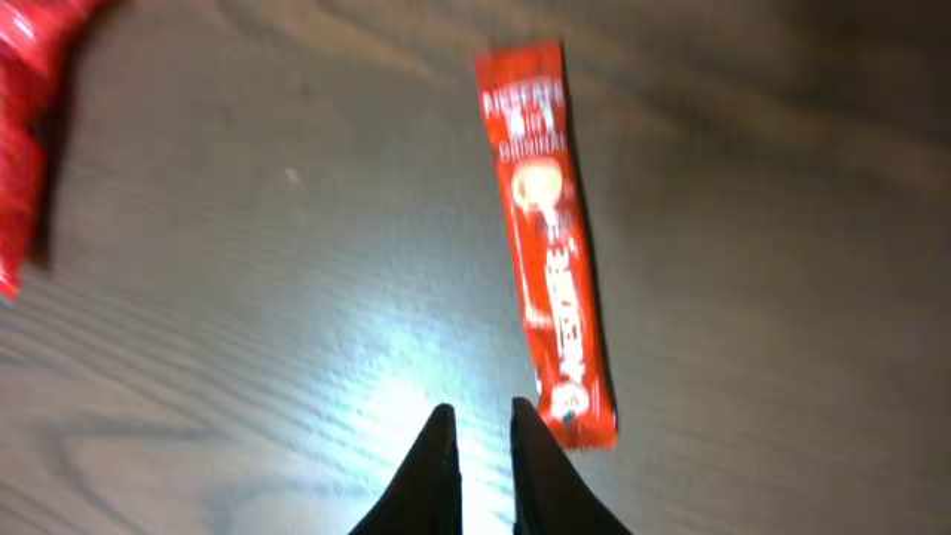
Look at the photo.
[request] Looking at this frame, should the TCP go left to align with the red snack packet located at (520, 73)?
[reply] No.
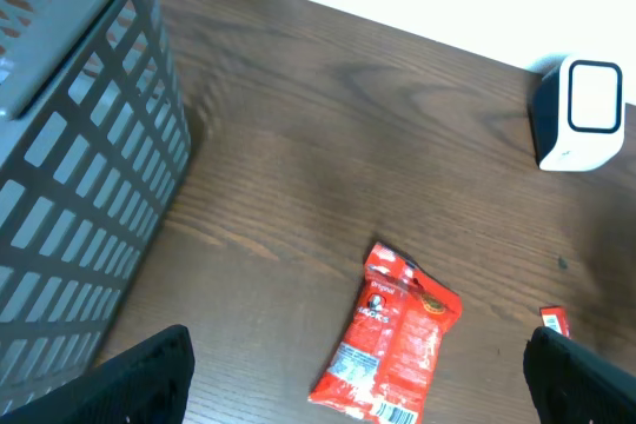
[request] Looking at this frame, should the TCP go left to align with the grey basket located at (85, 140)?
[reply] Yes.
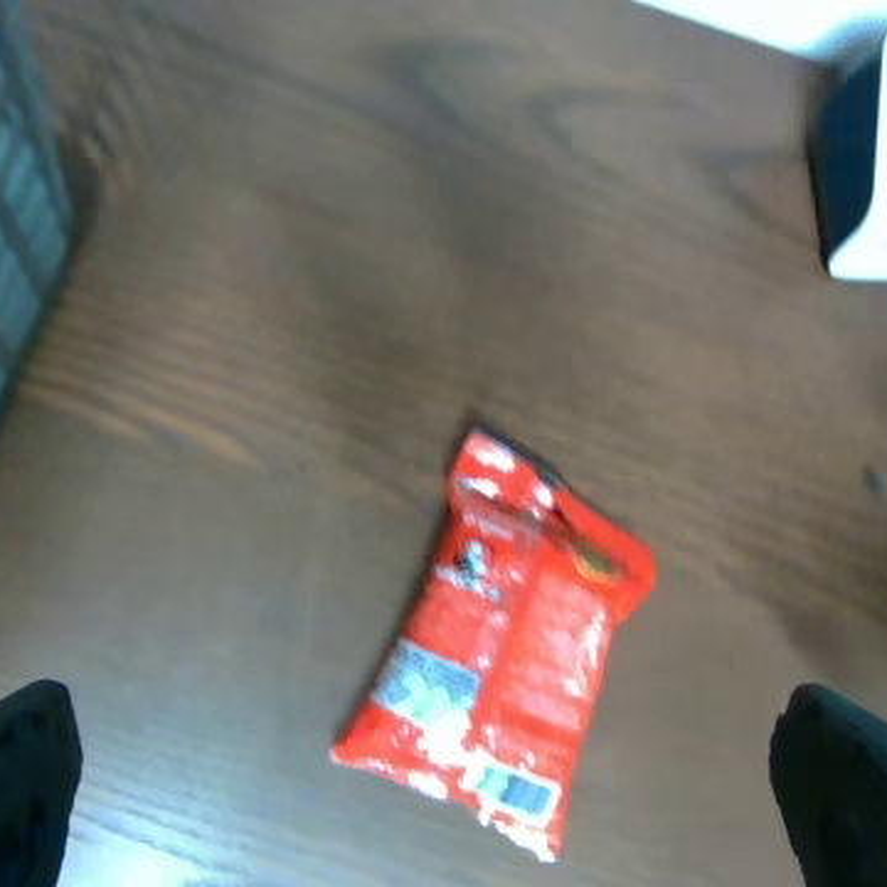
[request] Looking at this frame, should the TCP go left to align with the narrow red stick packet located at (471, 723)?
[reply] No.
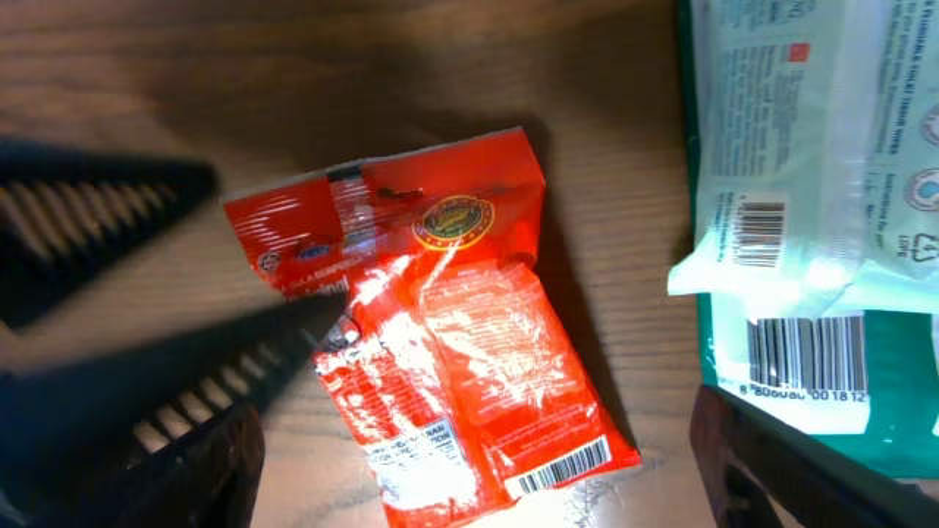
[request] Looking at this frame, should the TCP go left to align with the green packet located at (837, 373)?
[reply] No.
